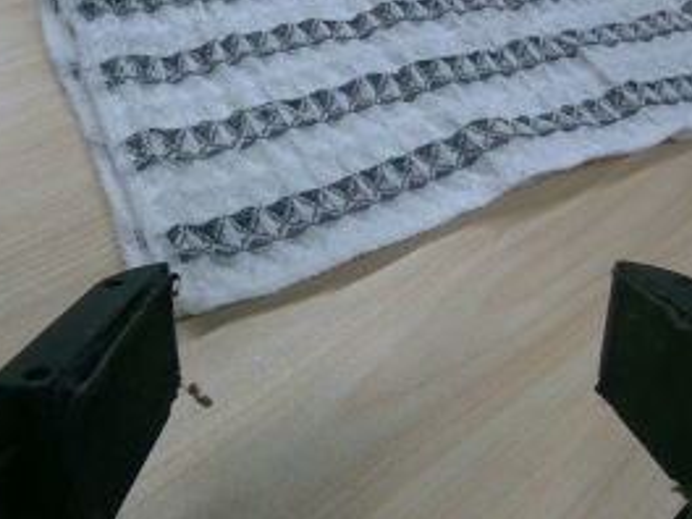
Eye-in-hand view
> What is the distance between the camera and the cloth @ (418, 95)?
19.3 cm
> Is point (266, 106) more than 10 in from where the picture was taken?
No
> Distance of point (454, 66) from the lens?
20.2 cm
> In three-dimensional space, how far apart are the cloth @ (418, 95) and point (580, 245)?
7.2 cm
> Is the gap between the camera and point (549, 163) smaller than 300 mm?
Yes
